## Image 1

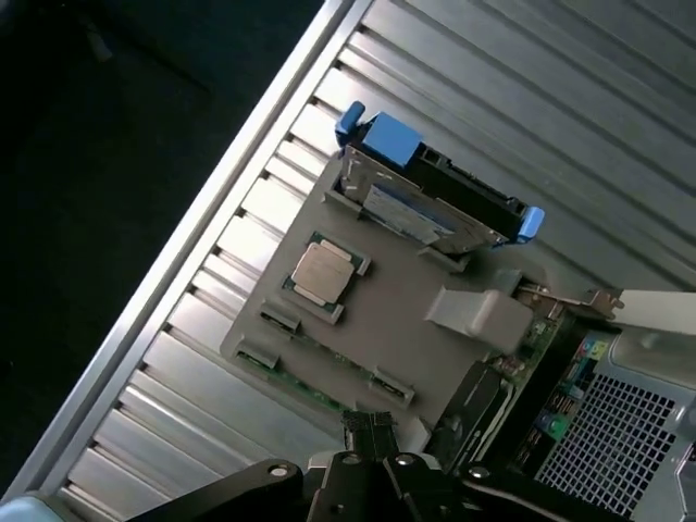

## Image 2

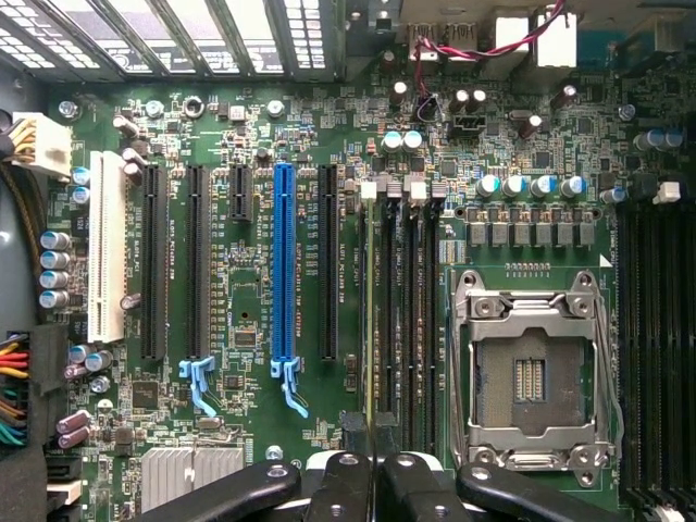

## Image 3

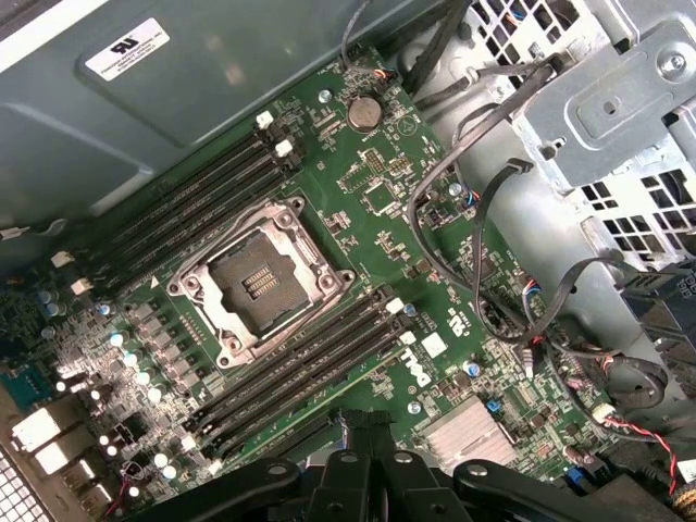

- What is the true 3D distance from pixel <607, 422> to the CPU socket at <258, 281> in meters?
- 0.242 metres
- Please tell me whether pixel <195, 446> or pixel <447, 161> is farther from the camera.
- pixel <195, 446>
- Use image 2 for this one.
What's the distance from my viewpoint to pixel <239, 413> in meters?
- 0.203 metres
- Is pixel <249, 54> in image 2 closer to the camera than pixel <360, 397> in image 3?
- yes
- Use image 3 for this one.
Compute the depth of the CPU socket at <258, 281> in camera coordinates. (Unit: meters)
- 0.270 metres
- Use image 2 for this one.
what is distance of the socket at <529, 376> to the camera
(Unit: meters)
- 0.202 metres
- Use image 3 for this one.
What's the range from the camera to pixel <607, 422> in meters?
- 0.274 metres
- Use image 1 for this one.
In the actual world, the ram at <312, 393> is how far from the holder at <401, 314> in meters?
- 0.100 metres
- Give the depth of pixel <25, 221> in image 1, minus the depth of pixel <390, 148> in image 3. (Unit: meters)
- 0.950 metres
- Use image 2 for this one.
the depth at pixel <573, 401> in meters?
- 0.202 metres
